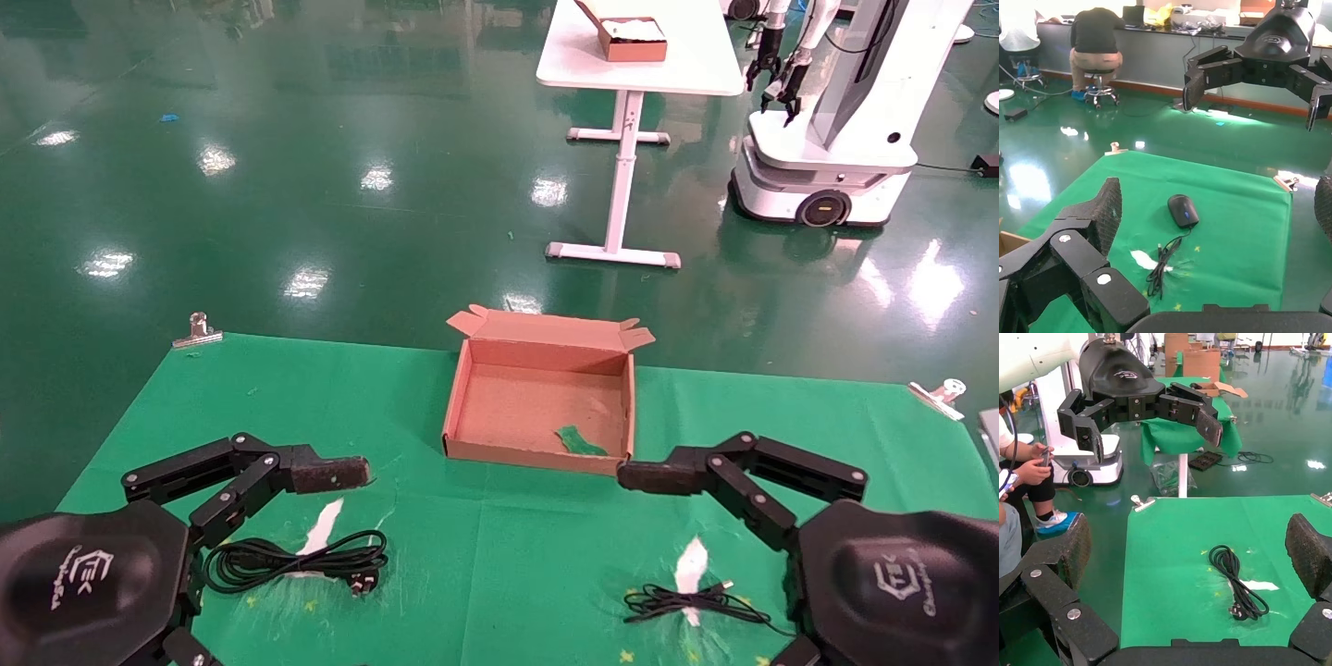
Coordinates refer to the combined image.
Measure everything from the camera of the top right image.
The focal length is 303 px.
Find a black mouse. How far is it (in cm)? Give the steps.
Position in the image: (1183, 209)
Opposite edges: (1171, 215), (1194, 206)
Span in pixels = √((1194 - 1171)² + (215 - 206)²) = 25 px
Real span ≈ 5.7 cm
Distance = focal length · real span / span in pixels = 303 · 5.7 / 25 = 69.1 cm
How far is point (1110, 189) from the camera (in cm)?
14.4
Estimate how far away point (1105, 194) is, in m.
0.139
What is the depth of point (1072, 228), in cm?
11.4
